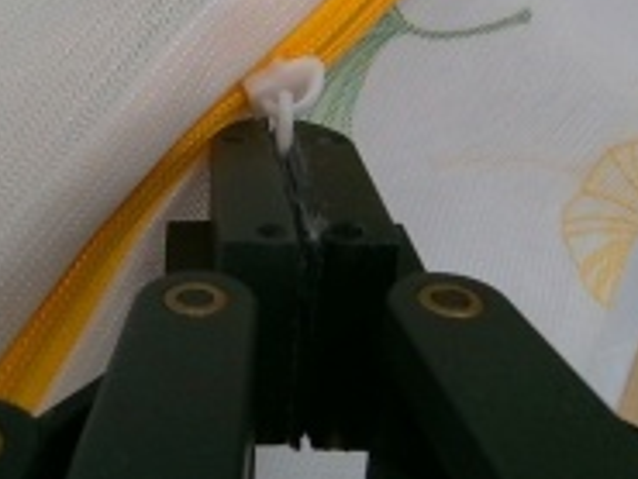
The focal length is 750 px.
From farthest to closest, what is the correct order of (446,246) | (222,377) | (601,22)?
(601,22) → (446,246) → (222,377)

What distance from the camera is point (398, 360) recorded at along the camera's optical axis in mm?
72

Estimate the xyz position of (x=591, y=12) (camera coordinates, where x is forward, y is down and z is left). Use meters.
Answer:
(0.192, -0.056, -0.066)

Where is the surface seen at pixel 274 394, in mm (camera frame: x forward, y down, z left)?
(84, 17, 5)

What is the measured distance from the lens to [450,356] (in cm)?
6.7

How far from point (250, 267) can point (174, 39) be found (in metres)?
0.040

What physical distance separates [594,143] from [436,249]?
5.8 cm

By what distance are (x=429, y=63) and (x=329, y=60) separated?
0.034 metres

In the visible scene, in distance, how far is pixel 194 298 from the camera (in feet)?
0.247

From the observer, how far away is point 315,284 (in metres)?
0.083

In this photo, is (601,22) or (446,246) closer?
(446,246)

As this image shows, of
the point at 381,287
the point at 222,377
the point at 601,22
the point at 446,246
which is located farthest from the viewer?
the point at 601,22

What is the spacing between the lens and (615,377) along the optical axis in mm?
195

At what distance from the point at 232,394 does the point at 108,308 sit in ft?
0.149

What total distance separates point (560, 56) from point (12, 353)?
14.2cm

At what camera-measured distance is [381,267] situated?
0.272ft

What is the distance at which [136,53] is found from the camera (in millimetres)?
99

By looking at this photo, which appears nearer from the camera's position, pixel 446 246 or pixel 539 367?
pixel 539 367

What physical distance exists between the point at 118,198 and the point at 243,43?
3.2cm

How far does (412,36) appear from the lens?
6.30 inches

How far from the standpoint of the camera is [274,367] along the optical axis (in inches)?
3.29

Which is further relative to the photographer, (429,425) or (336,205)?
(336,205)

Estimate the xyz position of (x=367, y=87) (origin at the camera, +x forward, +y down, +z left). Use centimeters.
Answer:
(15.0, -3.0, -0.9)
